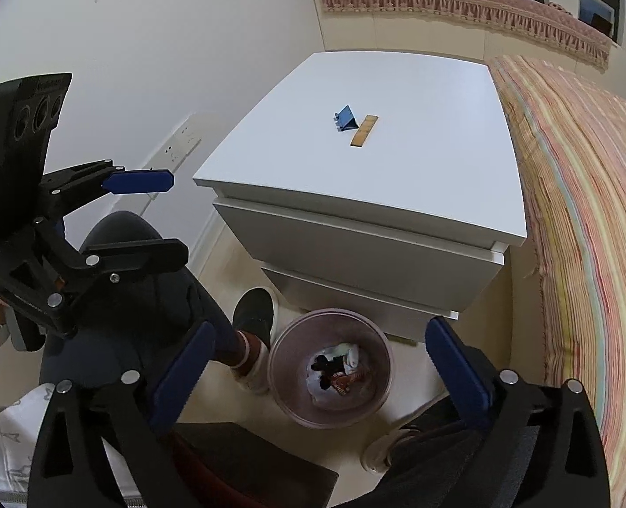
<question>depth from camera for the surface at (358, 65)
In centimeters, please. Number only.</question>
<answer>36.8</answer>
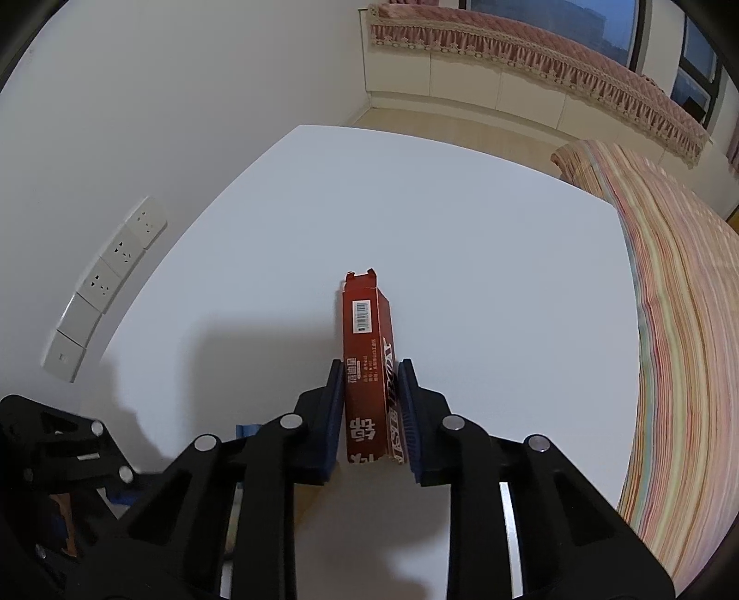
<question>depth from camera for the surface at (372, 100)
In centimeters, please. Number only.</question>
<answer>128.8</answer>
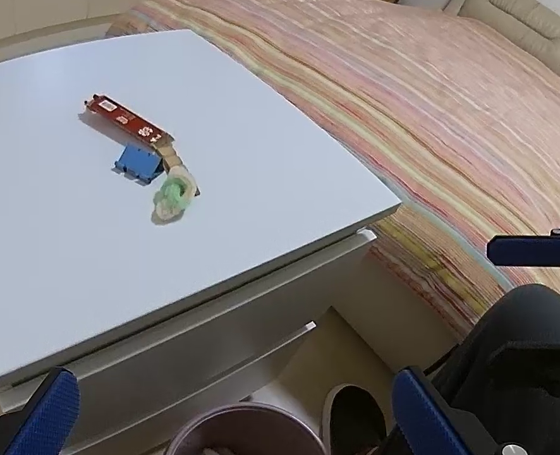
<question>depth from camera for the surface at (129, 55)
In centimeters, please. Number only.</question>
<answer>40.1</answer>
